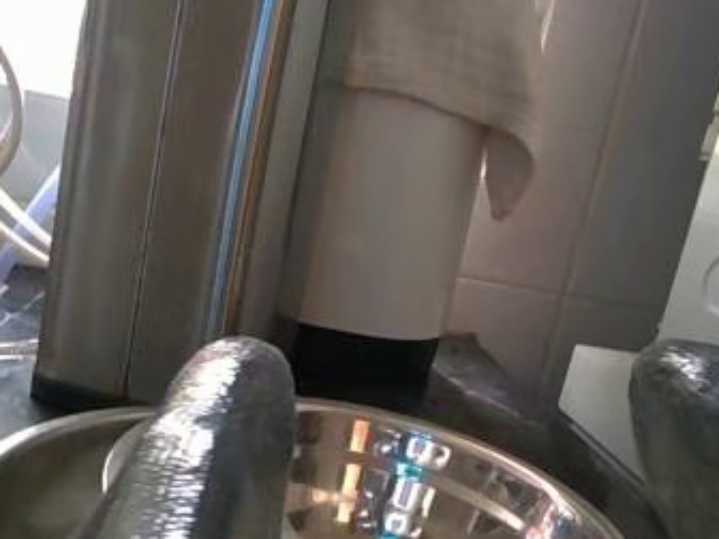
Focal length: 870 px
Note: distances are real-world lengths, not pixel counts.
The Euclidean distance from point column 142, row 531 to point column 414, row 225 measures 17 in.
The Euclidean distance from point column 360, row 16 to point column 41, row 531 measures 12 in.
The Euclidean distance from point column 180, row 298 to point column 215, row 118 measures 3 in.
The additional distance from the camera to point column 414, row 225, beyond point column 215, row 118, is 6 in.
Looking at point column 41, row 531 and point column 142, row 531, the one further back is point column 41, row 531.
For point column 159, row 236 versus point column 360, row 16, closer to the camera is point column 159, row 236.
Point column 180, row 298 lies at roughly 15 in from the camera.
